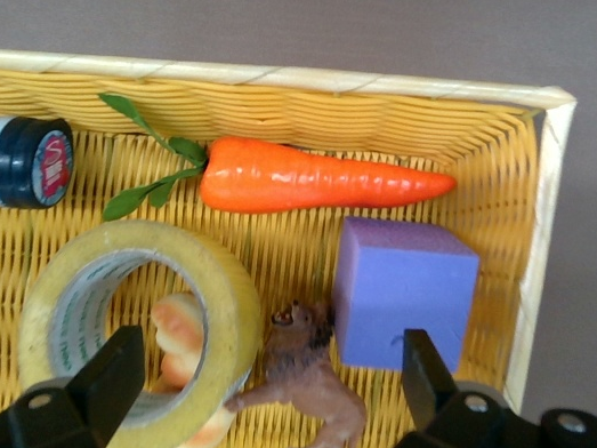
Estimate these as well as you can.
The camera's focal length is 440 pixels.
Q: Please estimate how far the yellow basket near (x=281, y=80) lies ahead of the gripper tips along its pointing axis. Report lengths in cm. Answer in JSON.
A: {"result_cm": 4.6}
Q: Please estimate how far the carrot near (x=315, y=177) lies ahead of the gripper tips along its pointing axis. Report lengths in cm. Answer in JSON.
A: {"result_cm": 8.0}
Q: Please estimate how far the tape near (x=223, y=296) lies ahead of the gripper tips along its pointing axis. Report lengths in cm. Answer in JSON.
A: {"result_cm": 4.7}
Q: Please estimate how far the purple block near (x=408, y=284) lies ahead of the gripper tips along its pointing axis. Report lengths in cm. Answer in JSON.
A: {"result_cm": 5.1}
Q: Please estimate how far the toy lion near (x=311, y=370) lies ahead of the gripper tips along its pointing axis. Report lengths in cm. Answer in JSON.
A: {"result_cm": 8.1}
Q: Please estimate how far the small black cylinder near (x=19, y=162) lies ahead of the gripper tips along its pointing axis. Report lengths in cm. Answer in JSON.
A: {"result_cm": 5.9}
